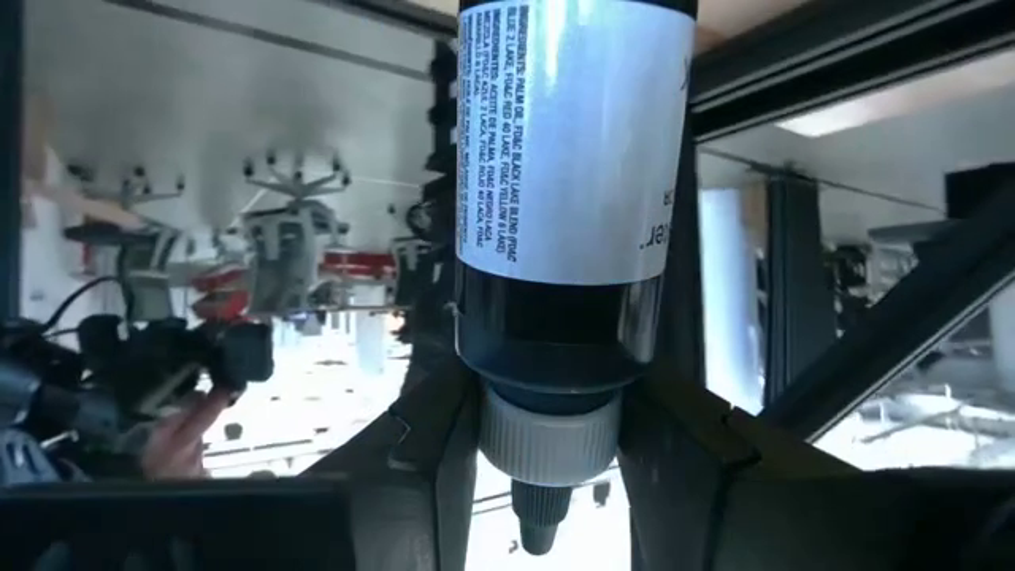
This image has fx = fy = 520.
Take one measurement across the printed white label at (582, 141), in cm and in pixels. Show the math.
Physical span ≈ 3.1 cm
Endpoints: (460, 136), (678, 146)
Span in pixels = √((678 − 460)² + (146 − 136)²) = 218 px
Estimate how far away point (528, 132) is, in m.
0.07
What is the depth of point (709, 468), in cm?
6.1
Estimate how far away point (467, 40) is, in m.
0.07
